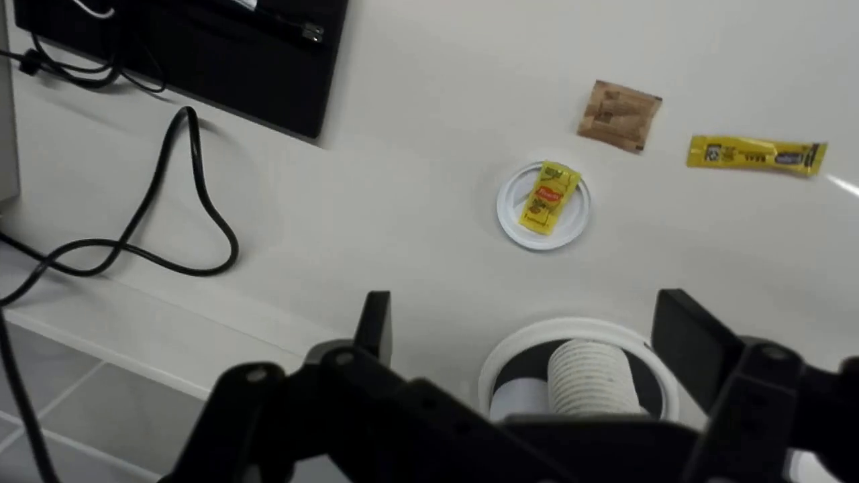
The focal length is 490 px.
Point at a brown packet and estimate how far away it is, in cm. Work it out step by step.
Location: (621, 109)
Edge pixels: (587, 105), (650, 126)
Apparent span = √((650 − 587)² + (126 − 105)²) = 66 px
True span ≈ 5.9 cm
Distance from the camera = focal length × true span / apparent span = 490 × 5.9 / 66 = 43.8 cm
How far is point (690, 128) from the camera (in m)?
0.443
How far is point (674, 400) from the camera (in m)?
0.548
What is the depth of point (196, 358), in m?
0.622
